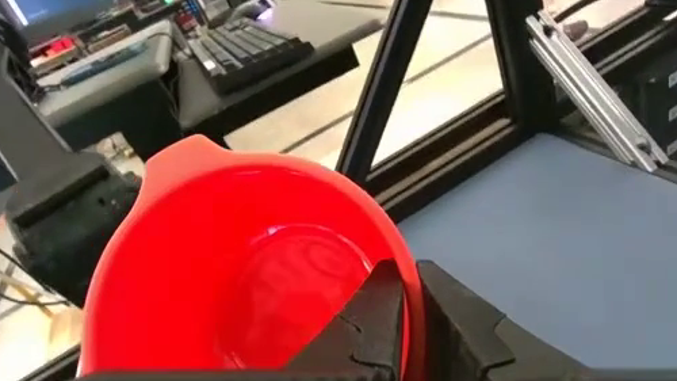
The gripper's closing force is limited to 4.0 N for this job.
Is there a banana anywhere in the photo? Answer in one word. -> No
From where this photo was taken, how far away is the surface at (492, 353), in m? -> 0.060
What's the range from the camera to the surface at (570, 210), in m? -> 0.307
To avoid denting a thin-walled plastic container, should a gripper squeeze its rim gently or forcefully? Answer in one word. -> Gently
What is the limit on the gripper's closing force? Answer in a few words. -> 4.0 N
How far from the camera would you say the red measuring cup @ (236, 273) is, in m? -> 0.131
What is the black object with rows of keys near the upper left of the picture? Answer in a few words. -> A computer keyboard
Is the separation between the surface at (23, 126) and the camera under 0.2 m? -> No.
